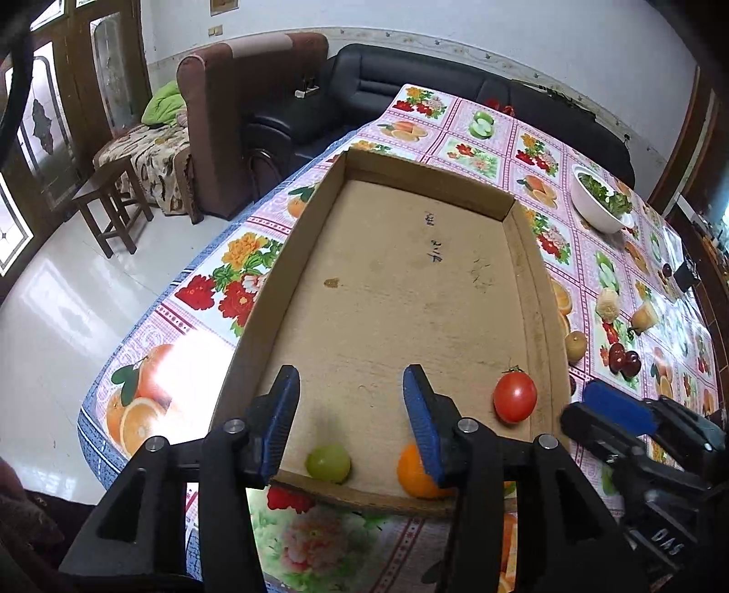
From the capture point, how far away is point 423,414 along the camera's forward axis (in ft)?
0.29

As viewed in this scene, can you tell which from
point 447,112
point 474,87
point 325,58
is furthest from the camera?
point 325,58

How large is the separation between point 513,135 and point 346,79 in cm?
121.7

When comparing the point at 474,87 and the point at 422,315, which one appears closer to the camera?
the point at 422,315

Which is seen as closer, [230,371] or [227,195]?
[230,371]

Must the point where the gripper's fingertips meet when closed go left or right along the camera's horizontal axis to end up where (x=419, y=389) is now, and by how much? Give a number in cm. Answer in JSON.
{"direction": "right", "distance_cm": 2.6}

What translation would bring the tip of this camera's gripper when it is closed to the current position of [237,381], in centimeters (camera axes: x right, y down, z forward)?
(-6.1, 1.0, 0.9)

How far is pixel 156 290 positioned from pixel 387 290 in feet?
4.37

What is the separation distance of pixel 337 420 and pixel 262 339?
0.07 metres

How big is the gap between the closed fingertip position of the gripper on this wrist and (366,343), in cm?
5.9

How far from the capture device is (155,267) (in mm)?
1208

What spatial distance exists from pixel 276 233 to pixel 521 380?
228 millimetres

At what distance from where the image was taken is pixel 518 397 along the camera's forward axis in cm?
14.3

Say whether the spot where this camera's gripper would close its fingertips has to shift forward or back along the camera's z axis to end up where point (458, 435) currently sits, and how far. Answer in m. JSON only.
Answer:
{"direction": "back", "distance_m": 0.058}

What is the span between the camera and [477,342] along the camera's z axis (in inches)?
7.70

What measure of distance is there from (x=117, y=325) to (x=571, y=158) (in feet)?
5.71

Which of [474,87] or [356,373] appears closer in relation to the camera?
[356,373]

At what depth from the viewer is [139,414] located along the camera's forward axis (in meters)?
0.14

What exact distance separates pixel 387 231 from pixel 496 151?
33.5 centimetres

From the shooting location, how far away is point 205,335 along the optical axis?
18.1cm

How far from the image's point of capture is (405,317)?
0.20 m

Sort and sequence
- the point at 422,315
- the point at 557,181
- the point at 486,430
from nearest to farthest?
1. the point at 486,430
2. the point at 422,315
3. the point at 557,181

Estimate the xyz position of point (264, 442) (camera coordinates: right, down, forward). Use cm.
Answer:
(-2.5, 4.1, 7.1)

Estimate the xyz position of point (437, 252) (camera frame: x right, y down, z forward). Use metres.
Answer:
(0.078, -0.043, 0.245)

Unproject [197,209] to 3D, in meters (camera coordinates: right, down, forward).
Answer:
(-0.855, -0.503, 1.343)

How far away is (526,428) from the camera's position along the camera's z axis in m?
0.16

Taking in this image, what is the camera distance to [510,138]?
406mm
